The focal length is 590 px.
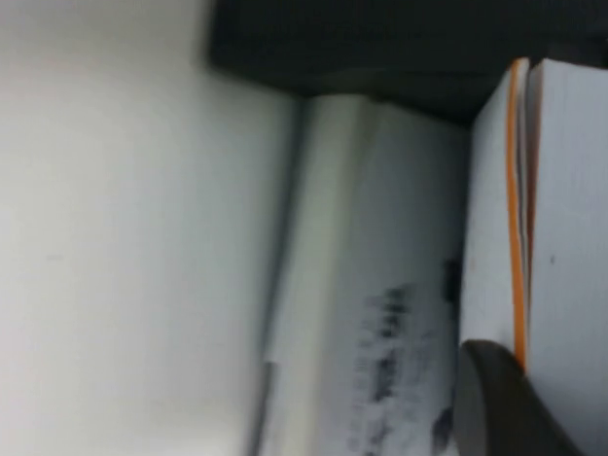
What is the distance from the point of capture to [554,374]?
9.7cm

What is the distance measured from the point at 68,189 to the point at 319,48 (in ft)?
0.266

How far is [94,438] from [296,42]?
0.133 m

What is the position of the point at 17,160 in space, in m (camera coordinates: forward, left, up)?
(0.155, 0.075, 0.018)

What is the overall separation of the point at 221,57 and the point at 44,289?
86 millimetres

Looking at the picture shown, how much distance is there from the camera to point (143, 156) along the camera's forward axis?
185 mm

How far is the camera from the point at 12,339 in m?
0.158

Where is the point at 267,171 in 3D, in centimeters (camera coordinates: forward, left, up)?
(22.7, 1.4, 2.2)

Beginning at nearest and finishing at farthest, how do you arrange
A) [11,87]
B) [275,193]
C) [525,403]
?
[525,403], [11,87], [275,193]

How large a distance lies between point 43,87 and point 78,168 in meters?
0.023

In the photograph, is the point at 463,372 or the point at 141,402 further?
the point at 141,402

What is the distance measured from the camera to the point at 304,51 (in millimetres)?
169

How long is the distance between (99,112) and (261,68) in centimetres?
5.0

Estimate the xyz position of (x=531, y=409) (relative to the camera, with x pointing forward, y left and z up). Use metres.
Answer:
(0.083, -0.032, -0.026)

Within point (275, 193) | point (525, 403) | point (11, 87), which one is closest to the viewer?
point (525, 403)

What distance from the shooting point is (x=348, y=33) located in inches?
6.35

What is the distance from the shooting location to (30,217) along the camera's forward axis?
15.9cm

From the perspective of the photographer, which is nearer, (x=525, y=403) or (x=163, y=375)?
(x=525, y=403)

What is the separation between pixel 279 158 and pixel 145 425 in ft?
0.351

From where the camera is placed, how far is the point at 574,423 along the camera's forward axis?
102 millimetres

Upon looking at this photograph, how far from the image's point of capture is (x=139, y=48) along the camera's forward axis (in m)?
0.180

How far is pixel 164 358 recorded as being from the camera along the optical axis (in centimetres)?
19.9

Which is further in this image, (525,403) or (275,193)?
(275,193)
